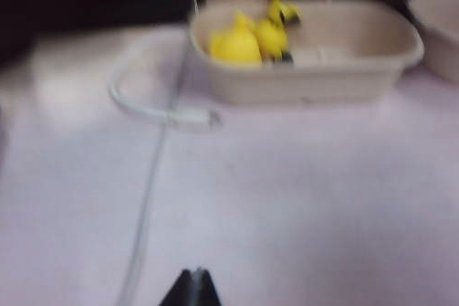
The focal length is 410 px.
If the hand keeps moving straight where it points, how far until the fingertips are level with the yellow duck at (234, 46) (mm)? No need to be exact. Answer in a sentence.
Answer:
To be level with the yellow duck at (234, 46), the gripper must still advance 239 mm.
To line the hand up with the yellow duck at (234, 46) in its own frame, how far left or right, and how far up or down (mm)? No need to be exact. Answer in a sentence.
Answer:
The in-plane displacement from the gripper axis to the yellow duck at (234, 46) amounts to 5 mm to the right and 26 mm down.
